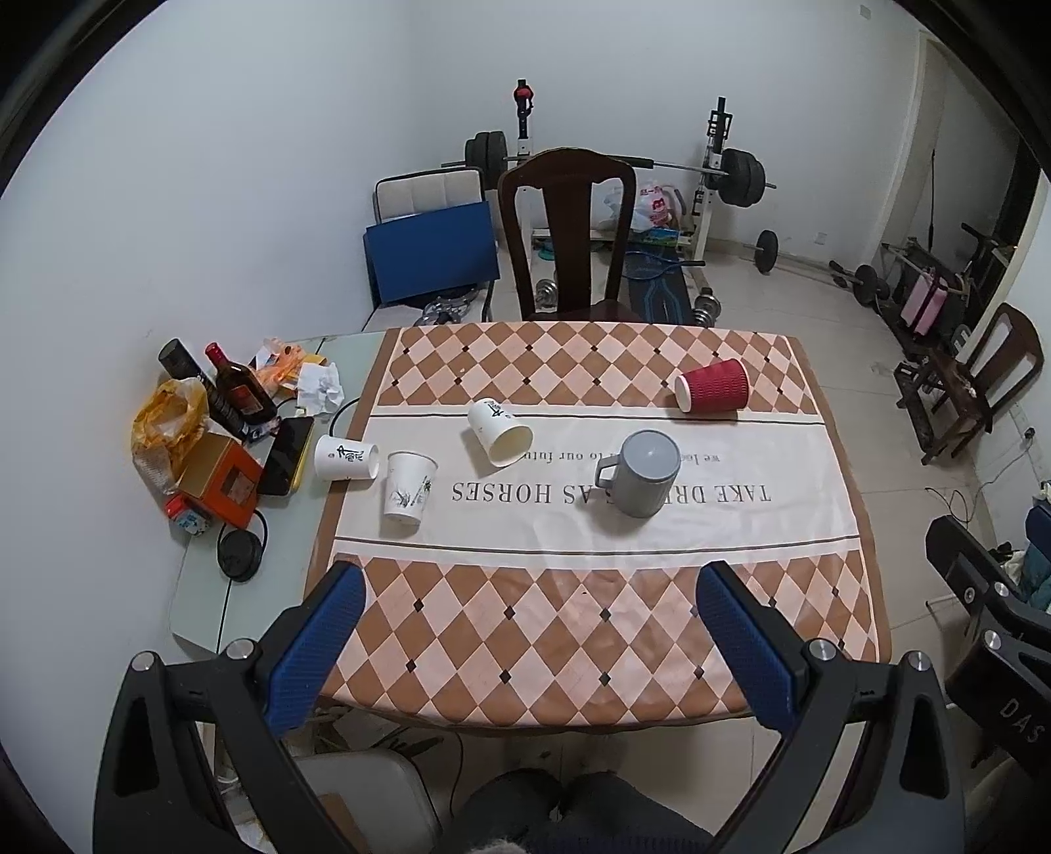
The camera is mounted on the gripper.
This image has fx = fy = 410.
How far is the checked tablecloth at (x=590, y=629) from me, looking through this camera?
[a] 81 cm
[b] 46 cm
Answer:
b
Find which of the grey mug and the red ribbed paper cup at (x=713, y=387) lies farther from the camera.
[a] the grey mug
[b] the red ribbed paper cup
Answer:
b
So how far away from us is the white paper cup at (x=499, y=432) in this picture?
[a] 32 cm
[b] 19 cm
[c] 94 cm
[d] 55 cm
Answer:
d
the orange box vs the wooden chair, which is further away
[a] the wooden chair
[b] the orange box
Answer:
a
Please work out how wide the white paper cup at (x=499, y=432) is.
[a] 11 cm
[b] 6 cm
Answer:
b
